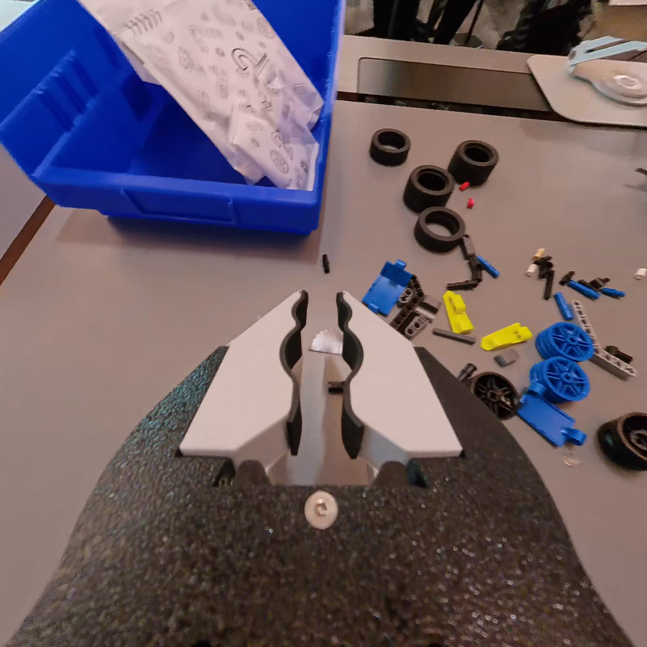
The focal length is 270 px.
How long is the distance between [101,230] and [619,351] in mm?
431

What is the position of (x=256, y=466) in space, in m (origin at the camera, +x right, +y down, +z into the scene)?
(-0.015, 0.031, 0.060)

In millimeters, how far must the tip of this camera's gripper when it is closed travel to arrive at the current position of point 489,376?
124

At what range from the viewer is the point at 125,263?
22.6cm

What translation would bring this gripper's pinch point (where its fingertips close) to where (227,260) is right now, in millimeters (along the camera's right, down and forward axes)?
(-82, -39, 79)

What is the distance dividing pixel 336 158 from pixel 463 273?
7.10 inches

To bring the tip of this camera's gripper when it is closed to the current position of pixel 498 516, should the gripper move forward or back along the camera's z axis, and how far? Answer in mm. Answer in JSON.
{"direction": "back", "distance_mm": 100}

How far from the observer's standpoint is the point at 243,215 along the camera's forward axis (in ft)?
0.676

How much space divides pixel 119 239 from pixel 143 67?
130 millimetres

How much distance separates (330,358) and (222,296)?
0.327ft

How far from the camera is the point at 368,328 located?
0.347 feet

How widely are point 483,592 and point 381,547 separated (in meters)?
0.015

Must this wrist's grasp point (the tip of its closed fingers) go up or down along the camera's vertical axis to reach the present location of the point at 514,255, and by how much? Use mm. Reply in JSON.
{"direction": "up", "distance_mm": 48}

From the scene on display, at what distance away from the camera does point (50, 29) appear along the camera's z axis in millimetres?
195

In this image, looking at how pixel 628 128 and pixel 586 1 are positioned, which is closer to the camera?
pixel 628 128

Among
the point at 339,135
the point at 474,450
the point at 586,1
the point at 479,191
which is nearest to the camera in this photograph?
the point at 474,450

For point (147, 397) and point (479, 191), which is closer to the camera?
point (147, 397)

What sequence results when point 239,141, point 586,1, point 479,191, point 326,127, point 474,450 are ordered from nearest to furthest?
point 474,450
point 326,127
point 239,141
point 479,191
point 586,1

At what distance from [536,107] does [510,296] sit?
1.017ft

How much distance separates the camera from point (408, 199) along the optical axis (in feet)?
0.859

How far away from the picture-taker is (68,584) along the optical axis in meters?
0.044

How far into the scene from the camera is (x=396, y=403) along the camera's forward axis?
0.076 metres

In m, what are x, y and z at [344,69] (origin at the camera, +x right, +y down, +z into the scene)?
(0.028, -0.347, 0.370)

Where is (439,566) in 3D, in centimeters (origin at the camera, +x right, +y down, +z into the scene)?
(1.9, 3.9, 4.3)

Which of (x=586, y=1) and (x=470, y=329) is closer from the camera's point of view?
(x=470, y=329)

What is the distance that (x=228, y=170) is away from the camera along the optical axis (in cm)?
27.6

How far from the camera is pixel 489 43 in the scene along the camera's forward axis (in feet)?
6.405
